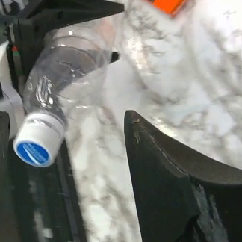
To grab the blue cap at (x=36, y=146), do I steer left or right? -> left
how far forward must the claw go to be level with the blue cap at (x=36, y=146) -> roughly 14 millimetres
